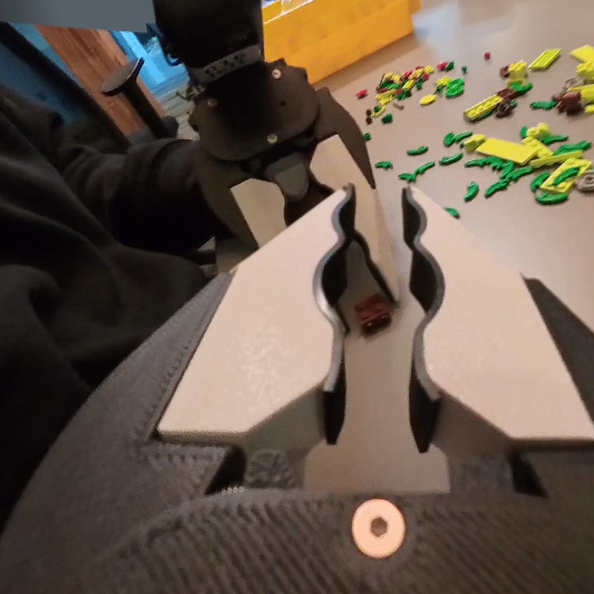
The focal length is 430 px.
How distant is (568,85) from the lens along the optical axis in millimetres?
293

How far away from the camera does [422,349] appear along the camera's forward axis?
0.252ft

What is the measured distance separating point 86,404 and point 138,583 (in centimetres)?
3.2

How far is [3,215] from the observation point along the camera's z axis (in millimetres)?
278

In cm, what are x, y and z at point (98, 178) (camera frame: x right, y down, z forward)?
(-16.9, -11.1, 41.8)

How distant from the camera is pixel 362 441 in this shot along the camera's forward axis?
0.649ft

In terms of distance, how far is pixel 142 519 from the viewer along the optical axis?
0.06 metres

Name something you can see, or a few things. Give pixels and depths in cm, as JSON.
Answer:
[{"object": "yellow bin", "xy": [340, 26], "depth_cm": 55.8}]

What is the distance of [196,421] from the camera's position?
73 mm

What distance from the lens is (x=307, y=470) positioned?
8.05 inches

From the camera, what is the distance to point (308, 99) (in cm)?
24.3

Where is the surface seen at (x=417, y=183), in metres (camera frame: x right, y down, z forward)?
(0.094, -0.087, 0.309)

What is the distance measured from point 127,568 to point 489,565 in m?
0.04

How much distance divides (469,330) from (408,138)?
33.3 cm
